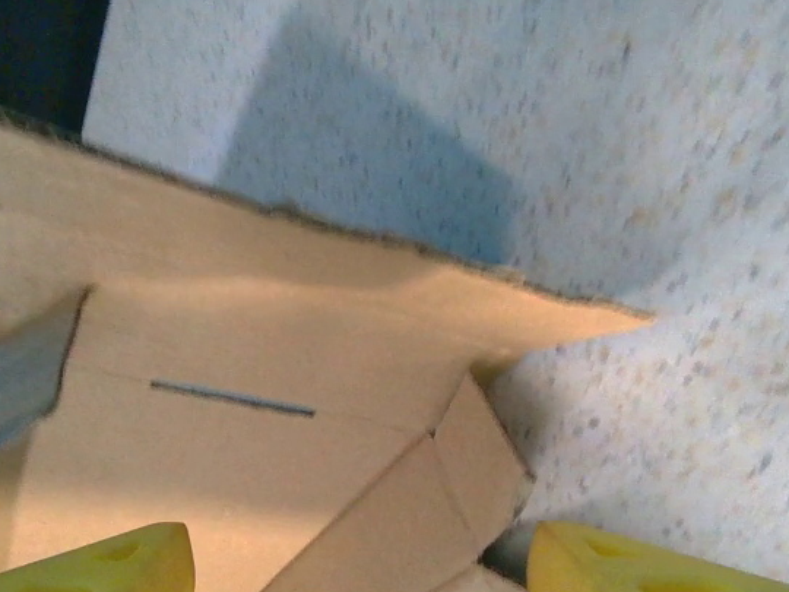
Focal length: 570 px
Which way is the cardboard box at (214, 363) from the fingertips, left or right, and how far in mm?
44 mm to the left
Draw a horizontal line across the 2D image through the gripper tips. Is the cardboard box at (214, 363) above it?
yes
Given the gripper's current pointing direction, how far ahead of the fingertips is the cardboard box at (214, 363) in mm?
85 mm
